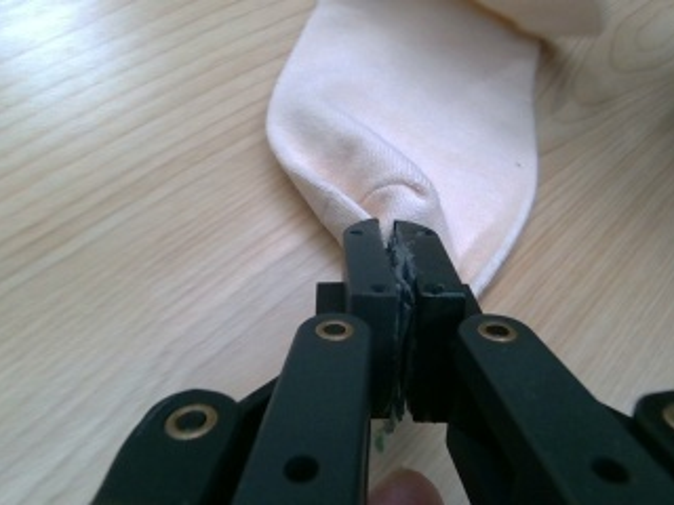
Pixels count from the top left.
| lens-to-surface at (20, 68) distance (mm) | 130 |
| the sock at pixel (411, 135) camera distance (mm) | 136 |
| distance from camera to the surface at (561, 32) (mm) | 161 |
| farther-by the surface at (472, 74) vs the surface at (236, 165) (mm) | 27 |
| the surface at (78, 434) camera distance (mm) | 90 |
